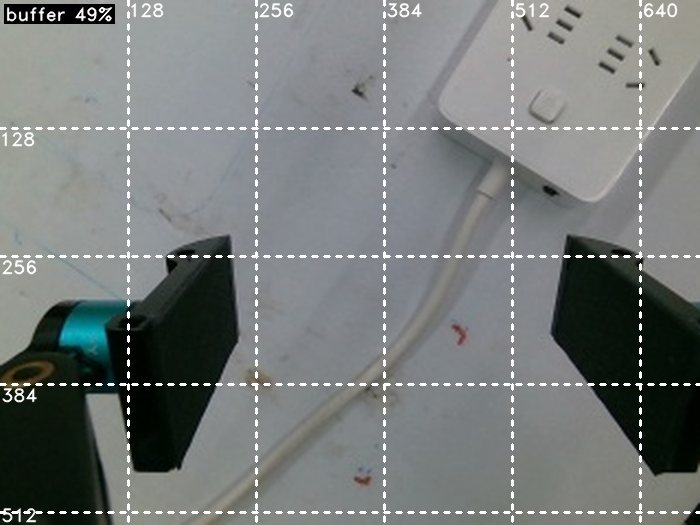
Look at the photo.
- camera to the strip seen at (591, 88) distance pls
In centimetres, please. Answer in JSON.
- {"estimate_cm": 20.5}
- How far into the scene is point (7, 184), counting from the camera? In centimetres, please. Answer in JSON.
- {"estimate_cm": 28.0}
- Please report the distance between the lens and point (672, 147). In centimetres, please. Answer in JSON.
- {"estimate_cm": 22.8}
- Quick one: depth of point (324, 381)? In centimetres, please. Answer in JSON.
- {"estimate_cm": 25.8}
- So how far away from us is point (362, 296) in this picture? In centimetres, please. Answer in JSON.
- {"estimate_cm": 25.3}
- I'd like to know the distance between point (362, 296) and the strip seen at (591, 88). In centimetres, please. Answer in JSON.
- {"estimate_cm": 14.5}
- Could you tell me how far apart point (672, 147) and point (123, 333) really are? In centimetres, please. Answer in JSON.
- {"estimate_cm": 25.5}
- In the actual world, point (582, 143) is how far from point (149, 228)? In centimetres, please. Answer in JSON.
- {"estimate_cm": 22.6}
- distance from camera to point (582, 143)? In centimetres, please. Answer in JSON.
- {"estimate_cm": 20.6}
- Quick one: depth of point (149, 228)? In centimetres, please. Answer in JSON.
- {"estimate_cm": 26.8}
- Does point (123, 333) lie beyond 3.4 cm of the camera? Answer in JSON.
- {"estimate": true}
